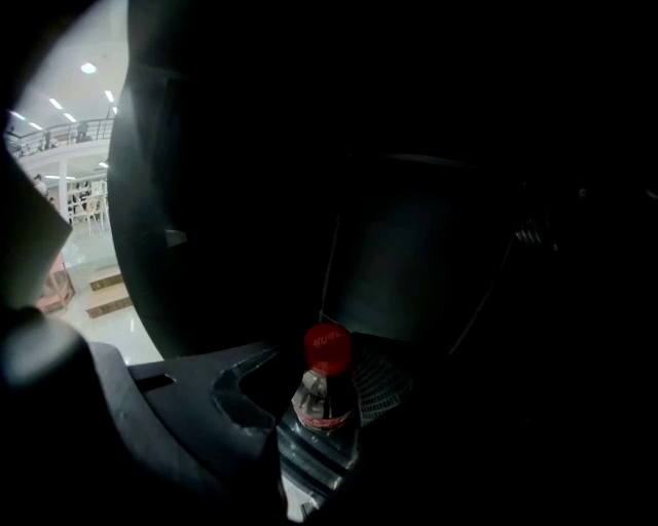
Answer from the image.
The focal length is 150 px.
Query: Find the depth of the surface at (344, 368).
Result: approx. 7.1 cm
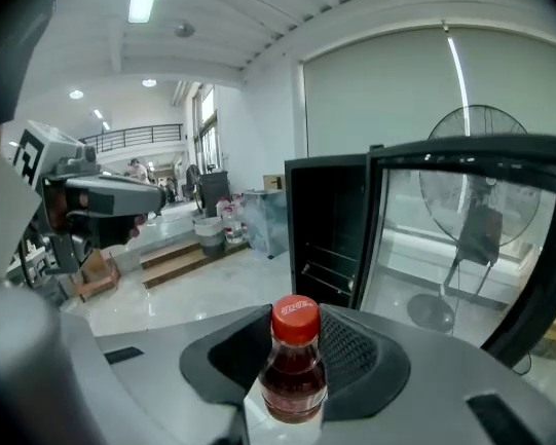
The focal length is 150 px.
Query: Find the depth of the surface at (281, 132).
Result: approx. 192.1 cm
